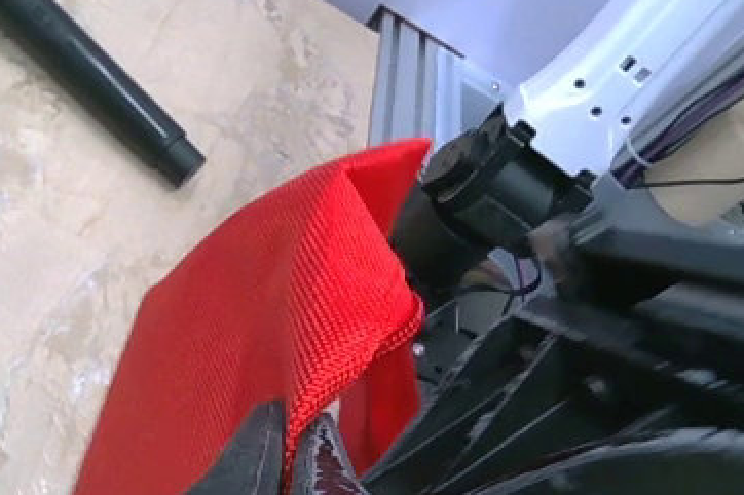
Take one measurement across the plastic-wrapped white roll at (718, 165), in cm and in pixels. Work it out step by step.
Actual span: about 8.4 cm
Opposite edges: (697, 133), (741, 200)
Apparent span = sqrt((741 - 697)^2 + (200 - 133)^2) = 80 px
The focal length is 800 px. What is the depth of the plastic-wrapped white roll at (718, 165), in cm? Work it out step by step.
Distance = focal length * actual span / apparent span = 800 * 8.4 / 80 = 84.0 cm
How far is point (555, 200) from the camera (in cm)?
47.9
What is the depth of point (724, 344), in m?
0.134
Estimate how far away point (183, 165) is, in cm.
49.9
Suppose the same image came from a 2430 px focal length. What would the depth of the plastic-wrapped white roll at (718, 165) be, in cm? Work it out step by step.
Distance = focal length * actual span / apparent span = 2430 * 8.4 / 80 = 255.2 cm
